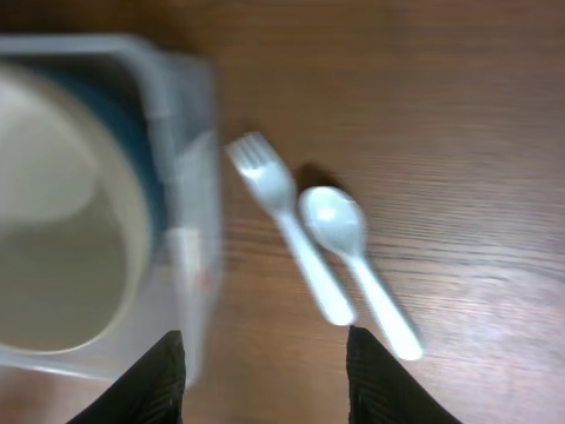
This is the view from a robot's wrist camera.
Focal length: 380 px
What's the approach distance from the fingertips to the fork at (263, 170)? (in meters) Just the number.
0.170
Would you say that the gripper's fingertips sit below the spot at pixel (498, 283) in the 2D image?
yes
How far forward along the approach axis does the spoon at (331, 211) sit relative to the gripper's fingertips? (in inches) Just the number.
6.2
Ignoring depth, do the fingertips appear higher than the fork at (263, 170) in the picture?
no
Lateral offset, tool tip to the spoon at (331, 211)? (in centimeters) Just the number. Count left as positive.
-4.9
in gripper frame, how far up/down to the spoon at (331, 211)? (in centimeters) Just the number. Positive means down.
3.3
